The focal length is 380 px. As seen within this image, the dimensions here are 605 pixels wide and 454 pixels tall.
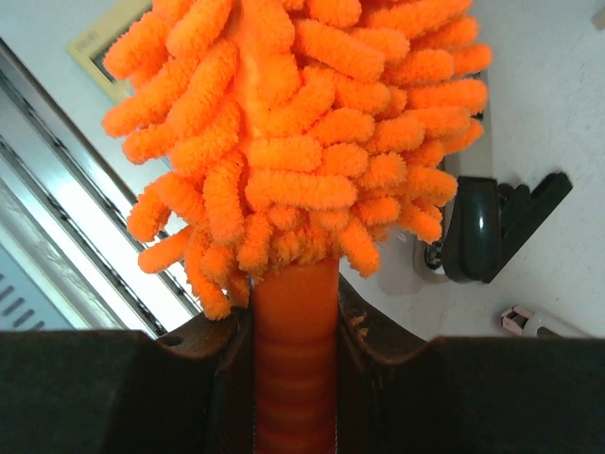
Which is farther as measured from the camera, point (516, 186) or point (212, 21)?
point (516, 186)

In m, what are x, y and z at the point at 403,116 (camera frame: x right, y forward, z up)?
(0.023, 0.084, 0.026)

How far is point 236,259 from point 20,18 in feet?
0.985

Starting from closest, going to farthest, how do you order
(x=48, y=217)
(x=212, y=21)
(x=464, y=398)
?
(x=464, y=398)
(x=212, y=21)
(x=48, y=217)

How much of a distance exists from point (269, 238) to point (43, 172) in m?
0.258

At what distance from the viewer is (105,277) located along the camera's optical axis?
27.0 cm

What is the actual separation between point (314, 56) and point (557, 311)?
304 mm

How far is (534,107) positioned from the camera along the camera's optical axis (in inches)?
11.21

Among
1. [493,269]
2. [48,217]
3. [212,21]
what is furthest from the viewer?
[48,217]

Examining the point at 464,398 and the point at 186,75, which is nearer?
the point at 464,398

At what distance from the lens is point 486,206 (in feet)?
0.739

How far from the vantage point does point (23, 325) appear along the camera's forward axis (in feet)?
0.870

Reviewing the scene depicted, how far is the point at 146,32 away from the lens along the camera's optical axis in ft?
0.263

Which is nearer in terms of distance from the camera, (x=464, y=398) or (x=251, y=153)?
(x=464, y=398)

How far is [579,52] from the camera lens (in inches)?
11.27

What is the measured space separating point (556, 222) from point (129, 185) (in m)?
0.322

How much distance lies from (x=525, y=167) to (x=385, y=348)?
27.1 centimetres

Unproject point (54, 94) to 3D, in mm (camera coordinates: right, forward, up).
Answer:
(-177, 265, 98)

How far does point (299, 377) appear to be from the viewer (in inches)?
3.81

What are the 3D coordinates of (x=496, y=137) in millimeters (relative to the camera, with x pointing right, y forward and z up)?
(149, 283, 71)

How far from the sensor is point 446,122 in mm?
84

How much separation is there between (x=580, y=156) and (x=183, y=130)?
1.055ft

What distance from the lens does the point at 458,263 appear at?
0.227 meters
